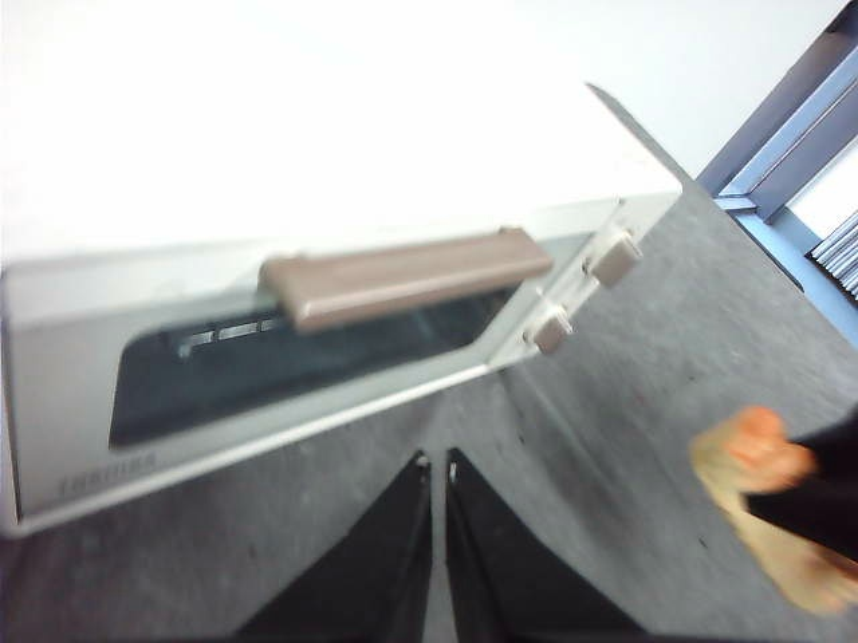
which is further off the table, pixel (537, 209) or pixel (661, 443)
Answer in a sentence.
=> The one that's higher is pixel (537, 209).
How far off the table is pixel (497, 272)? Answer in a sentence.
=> Relative to the table, the height of pixel (497, 272) is 18.9cm.
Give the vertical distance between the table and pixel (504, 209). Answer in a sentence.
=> Measured up from the table, pixel (504, 209) is at 20.1cm.
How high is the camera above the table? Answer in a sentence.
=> The lens's height over the table is 34.1cm.
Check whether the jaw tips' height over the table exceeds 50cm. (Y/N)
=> N.
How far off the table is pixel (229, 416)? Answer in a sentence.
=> Relative to the table, the height of pixel (229, 416) is 5.8cm.
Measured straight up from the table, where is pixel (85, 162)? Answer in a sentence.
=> Relative to the table, the height of pixel (85, 162) is 20.2cm.
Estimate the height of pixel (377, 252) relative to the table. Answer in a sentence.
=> Measured up from the table, pixel (377, 252) is at 18.9cm.
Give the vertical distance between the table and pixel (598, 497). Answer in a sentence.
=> Pixel (598, 497) is 0.0cm above the table.
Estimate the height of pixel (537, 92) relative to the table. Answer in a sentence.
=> Measured up from the table, pixel (537, 92) is at 20.6cm.
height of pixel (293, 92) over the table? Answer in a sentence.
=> Relative to the table, the height of pixel (293, 92) is 20.4cm.
